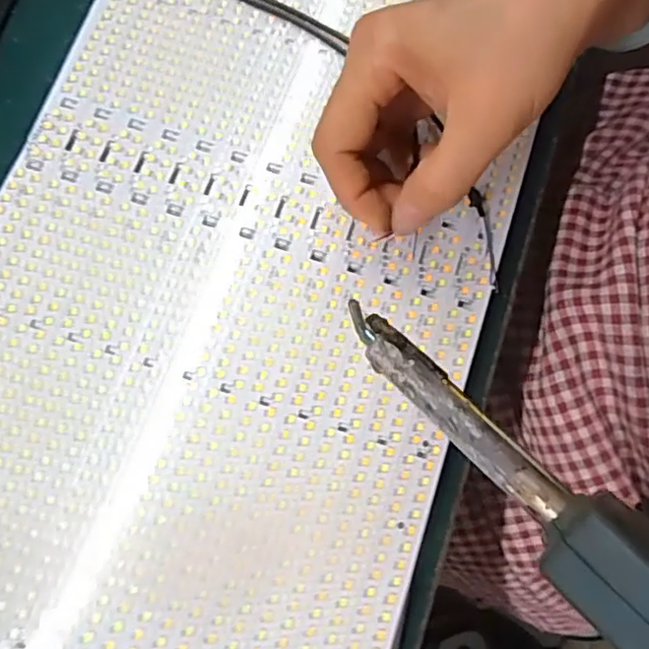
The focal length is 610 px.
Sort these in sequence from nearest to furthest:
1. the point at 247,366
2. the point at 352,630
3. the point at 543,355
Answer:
the point at 352,630 → the point at 247,366 → the point at 543,355

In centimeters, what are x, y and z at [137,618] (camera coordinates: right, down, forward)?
(-7.1, 11.4, 25.6)

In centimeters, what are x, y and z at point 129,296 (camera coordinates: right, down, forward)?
(-8.6, -1.4, 28.8)

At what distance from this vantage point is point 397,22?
212 mm

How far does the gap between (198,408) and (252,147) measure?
0.420 ft

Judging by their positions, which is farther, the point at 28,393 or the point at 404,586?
the point at 28,393

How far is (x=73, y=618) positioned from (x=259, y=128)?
22.6 cm

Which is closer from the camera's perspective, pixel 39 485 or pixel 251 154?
pixel 39 485

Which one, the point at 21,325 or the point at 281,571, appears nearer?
the point at 281,571

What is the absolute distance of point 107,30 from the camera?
322 millimetres

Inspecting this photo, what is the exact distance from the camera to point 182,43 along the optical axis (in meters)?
0.319

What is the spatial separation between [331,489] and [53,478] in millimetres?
115

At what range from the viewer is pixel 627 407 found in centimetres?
32.4

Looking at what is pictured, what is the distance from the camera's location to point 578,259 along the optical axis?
0.348 meters

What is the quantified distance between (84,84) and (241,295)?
0.461 ft

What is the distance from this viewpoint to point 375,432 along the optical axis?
0.881ft

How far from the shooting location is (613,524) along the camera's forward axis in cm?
16.6

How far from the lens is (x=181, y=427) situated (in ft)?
0.894

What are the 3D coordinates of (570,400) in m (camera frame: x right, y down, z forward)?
(0.140, 0.042, 0.335)

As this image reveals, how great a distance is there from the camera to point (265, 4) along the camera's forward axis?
1.049ft

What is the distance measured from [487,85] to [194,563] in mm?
218

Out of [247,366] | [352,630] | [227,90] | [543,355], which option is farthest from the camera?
[543,355]

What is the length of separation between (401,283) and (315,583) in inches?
5.24
